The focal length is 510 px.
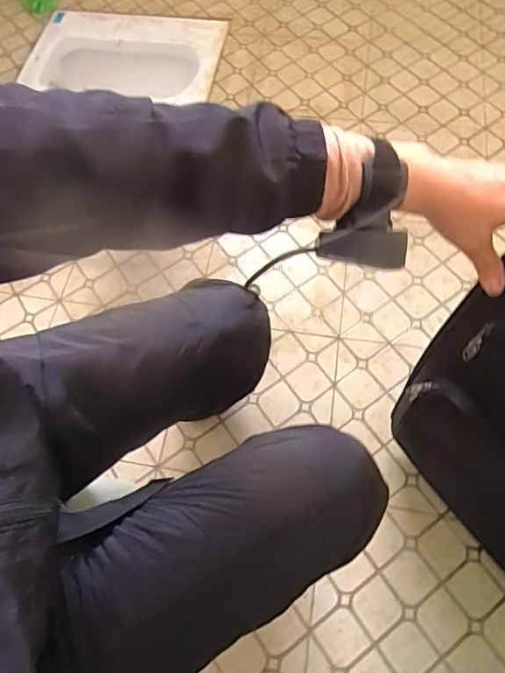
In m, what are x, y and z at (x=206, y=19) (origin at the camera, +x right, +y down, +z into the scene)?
(-0.139, -0.953, 1.446)

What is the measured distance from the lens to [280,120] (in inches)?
13.54

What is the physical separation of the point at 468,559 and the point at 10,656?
808 mm

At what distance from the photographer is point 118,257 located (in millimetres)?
1145

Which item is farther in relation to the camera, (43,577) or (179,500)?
(179,500)

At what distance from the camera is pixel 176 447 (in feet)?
3.138

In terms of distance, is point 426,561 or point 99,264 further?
point 99,264

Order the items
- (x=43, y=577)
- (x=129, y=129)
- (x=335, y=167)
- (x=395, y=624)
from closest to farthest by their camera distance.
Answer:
(x=43, y=577) → (x=129, y=129) → (x=335, y=167) → (x=395, y=624)

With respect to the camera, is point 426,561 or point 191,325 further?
point 426,561

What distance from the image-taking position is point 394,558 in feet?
2.854

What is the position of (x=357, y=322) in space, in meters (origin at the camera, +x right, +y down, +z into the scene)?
(0.215, -0.032, 1.040)

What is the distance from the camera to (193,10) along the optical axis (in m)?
1.491

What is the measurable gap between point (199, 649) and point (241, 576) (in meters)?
0.070

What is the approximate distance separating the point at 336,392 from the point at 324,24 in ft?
3.629

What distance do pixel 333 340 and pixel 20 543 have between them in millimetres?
826

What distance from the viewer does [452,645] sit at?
2.690ft

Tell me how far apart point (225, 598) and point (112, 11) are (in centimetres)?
164.9

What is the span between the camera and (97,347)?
1.679 ft

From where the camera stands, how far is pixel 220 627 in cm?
47.6

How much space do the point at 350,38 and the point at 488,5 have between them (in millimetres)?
393

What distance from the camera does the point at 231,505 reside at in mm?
471

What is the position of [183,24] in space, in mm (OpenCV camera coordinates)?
(-202, -916, 1411)

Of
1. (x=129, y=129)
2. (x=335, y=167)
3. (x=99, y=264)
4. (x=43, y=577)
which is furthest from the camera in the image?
(x=99, y=264)
